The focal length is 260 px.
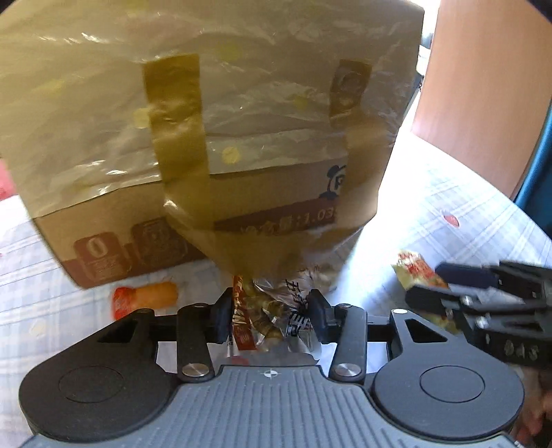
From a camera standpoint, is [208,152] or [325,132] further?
[325,132]

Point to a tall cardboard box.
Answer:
(242, 193)

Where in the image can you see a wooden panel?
[483,86]

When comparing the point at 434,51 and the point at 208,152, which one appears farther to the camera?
the point at 434,51

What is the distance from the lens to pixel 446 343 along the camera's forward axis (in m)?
0.063

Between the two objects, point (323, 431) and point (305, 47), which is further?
point (305, 47)

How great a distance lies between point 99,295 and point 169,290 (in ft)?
0.204

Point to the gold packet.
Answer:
(412,271)

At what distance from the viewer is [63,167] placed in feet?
0.369

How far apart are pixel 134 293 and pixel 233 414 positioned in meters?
0.154

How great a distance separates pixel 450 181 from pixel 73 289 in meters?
0.511

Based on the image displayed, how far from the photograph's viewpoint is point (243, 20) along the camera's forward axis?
0.102 meters

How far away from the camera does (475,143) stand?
382 mm

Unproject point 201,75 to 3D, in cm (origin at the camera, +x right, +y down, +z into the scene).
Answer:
(-3.8, -8.6, 11.8)

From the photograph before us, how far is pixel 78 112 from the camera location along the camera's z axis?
0.098 m

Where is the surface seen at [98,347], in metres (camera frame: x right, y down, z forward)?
(-0.054, 0.035, 0.061)

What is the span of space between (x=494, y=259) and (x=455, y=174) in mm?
205

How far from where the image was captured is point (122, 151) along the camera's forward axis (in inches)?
5.00

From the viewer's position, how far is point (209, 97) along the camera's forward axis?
12.9cm

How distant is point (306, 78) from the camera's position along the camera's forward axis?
0.143 metres
